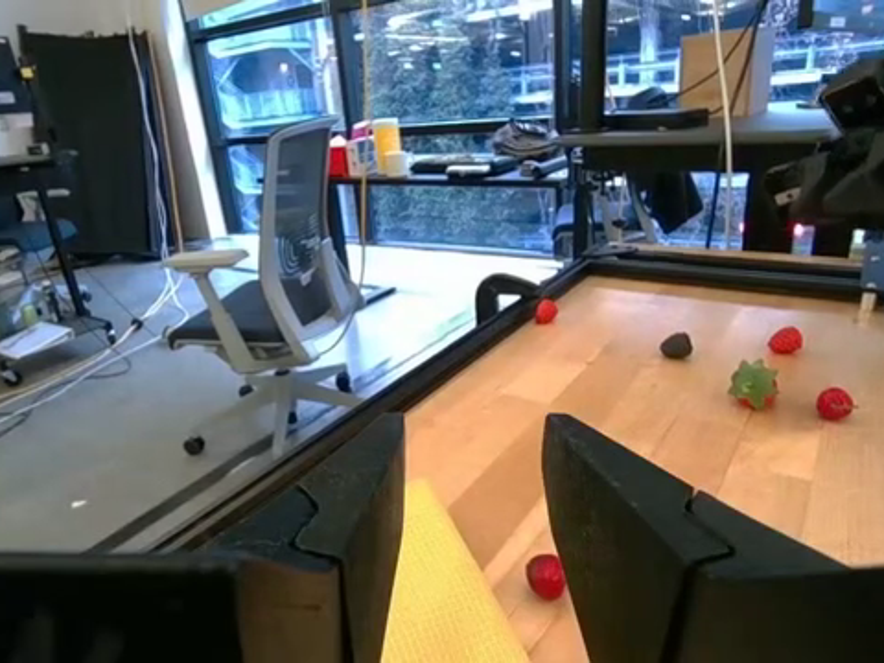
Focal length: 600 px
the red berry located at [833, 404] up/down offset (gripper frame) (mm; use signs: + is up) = -142
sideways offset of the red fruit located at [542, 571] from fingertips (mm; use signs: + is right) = 52
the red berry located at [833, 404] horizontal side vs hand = right
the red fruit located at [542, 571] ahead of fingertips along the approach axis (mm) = 156
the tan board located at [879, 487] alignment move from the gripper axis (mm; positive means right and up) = (276, -160)
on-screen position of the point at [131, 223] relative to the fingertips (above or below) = above
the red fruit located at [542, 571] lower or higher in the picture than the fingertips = lower
